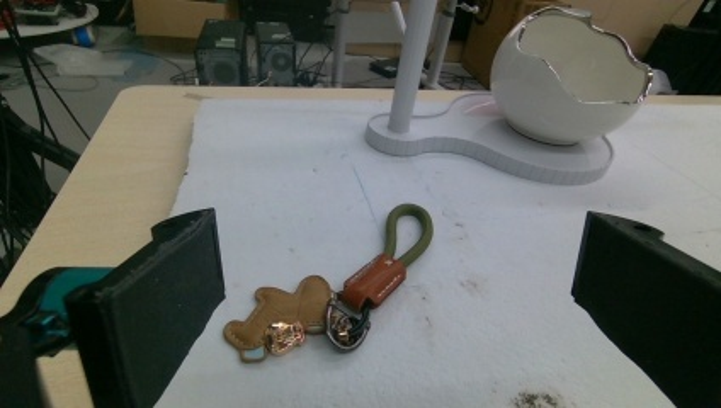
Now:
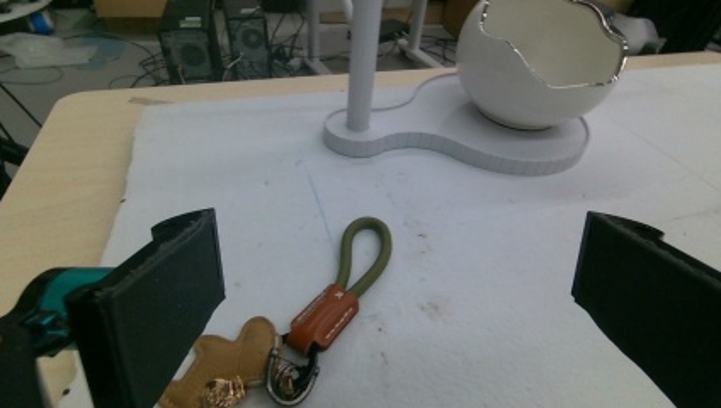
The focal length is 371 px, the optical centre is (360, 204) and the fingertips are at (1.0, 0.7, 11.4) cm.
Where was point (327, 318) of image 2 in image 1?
[378, 281]
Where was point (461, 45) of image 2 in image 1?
[497, 64]
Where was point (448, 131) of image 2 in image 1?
[481, 139]
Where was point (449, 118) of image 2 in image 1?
[482, 129]
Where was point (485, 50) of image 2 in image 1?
[520, 67]
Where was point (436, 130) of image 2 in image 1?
[470, 137]
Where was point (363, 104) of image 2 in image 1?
[406, 109]
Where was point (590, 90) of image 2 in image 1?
[617, 108]
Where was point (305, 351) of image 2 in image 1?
[359, 306]
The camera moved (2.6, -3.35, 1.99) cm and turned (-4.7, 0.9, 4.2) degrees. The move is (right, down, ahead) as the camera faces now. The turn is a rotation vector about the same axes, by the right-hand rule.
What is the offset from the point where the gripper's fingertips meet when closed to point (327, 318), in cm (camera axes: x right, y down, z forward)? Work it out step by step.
Match in image 1: (378, 281)
Lens distortion: small
Corrected for the turn = (378, 281) rotated by (4.7, -0.9, -4.2) degrees = (376, 248)
Parallax in y = 248 - 318 = -70 px
Pixels from centre = 248 - 204 = 44 px
Depth = (focal length * move down - pixels from centre * move ahead) / parallax = (371 * (-3.35) - 44 * 1.99) / (-70) = (-1242.85 - 87.56) / (-70) = -1330.41 / (-70) = 19.0 cm
Right of the camera = (x - centre x) * depth / focal length = (327 - 360) * 19.0 / 371 = -1.7 cm
Down from the camera = (y - centre y) * depth / focal length = (318 - 204) * 19.0 / 371 = 5.8 cm
From the fingertips = (right, down, depth) - fingertips = (-1.7, 5.8, 19.0) - (1.0, 0.7, 11.4) = (-2.7, 5.1, 7.6) cm
Between the fingers? no
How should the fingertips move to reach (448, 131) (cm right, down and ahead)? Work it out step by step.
Match in image 1: (481, 139)
Lens distortion: small
Corrected for the turn = (481, 139) rotated by (4.7, -0.9, -4.2) degrees = (471, 99)
Parallax in y = 99 - 131 = -32 px
Pixels from centre = 99 - 204 = -105 px
Depth = (focal length * move down - pixels from centre * move ahead) / parallax = (371 * (-3.35) - (-105) * 1.99) / (-32) = (-1242.85 - (-208.95)) / (-32) = -1033.9 / (-32) = 32.3 cm
Right of the camera = (x - centre x) * depth / focal length = (448 - 360) * 32.3 / 371 = 7.7 cm
Down from the camera = (y - centre y) * depth / focal length = (131 - 204) * 32.3 / 371 = -6.4 cm
From the fingertips = (right, down, depth) - fingertips = (7.7, -6.4, 32.3) - (1.0, 0.7, 11.4) = (6.7, -7.1, 20.9) cm
Between the fingers? no
